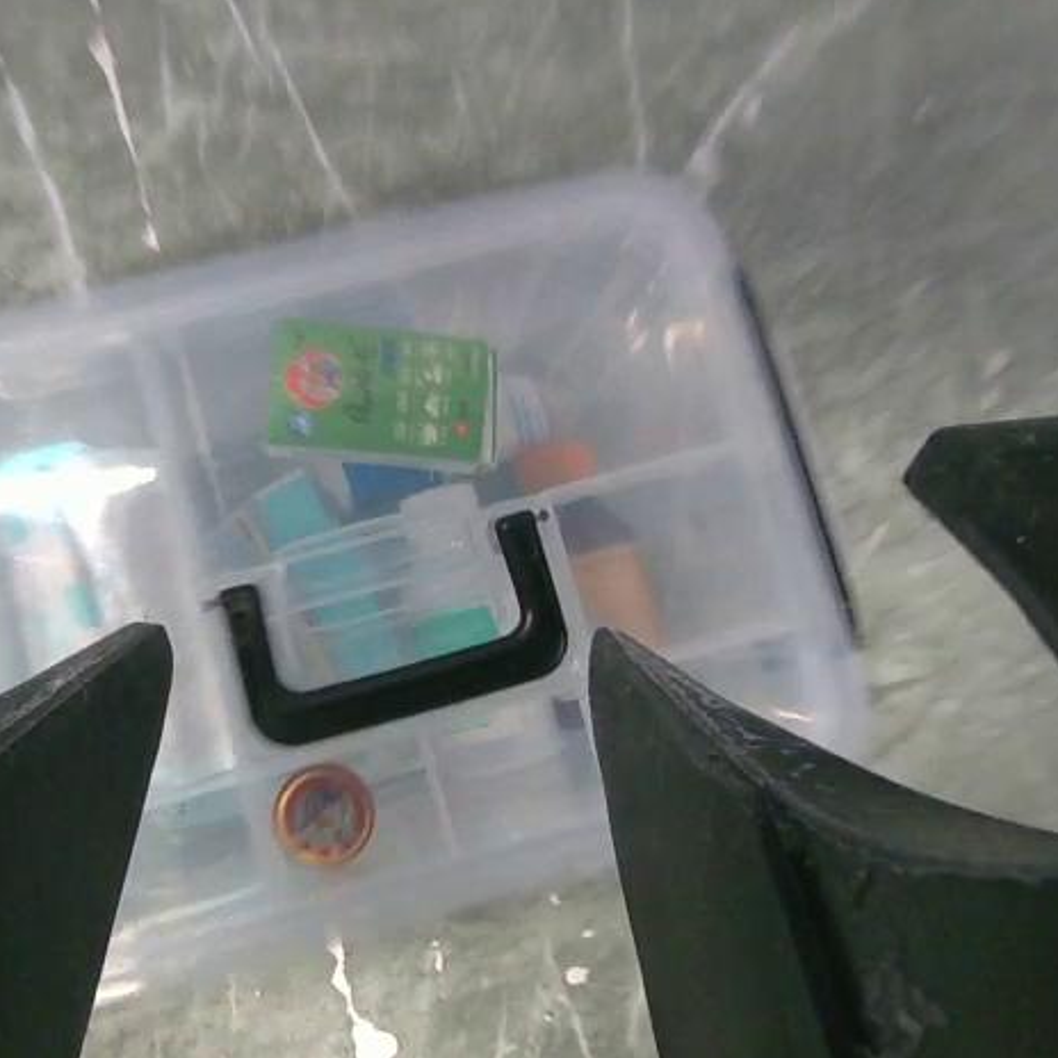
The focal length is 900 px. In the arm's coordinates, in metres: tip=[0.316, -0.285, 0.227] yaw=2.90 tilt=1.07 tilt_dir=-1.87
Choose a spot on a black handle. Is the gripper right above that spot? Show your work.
Black handle: at (290, 717)
Spot straight below the gripper: (395, 673)
Error right in the picture ≈ -0.024 m
Error up in the picture ≈ -0.011 m
Picture right, in the arm's axes = (cos(yaw), sin(yaw)) = (cos(2.90), sin(2.90)) = (-0.971, 0.239)
Picture up, in the arm's axes = (-sin(yaw), cos(yaw)) = (-0.239, -0.971)
Move = error right × picture right + error up × picture up = -0.024 × (-0.971, 0.239) + (-0.011) × (-0.239, -0.971) = (0.026, 0.005) m
Goal = tip + move = (0.316, -0.285) + (0.026, 0.005) = (0.342, -0.280) m
Length of the move = √(0.026² + 0.005²) = 0.026 m
Lined up (within 0.02 m)? 0.026 ≥ 0.02, so no
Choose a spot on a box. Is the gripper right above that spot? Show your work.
Box: at (87, 484)
Spot straight below the gripper: (395, 673)
Error right in the picture ≈ -0.075 m
Error up in the picture ≈ 0.044 m
Picture right, in the arm's axes = (cos(yaw), sin(yaw)) = (cos(2.90), sin(2.90)) = (-0.971, 0.239)
Picture up, in the arm's axes = (-sin(yaw), cos(yaw)) = (-0.239, -0.971)
Move = error right × picture right + error up × picture up = -0.075 × (-0.971, 0.239) + 0.044 × (-0.239, -0.971) = (0.062, -0.061) m
Goal = tip + move = (0.316, -0.285) + (0.062, -0.061) = (0.378, -0.346) m
Length of the move = √(0.062² + (-0.061)²) = 0.087 m
Lined up (within 0.02 m)? 0.087 ≥ 0.02, so no
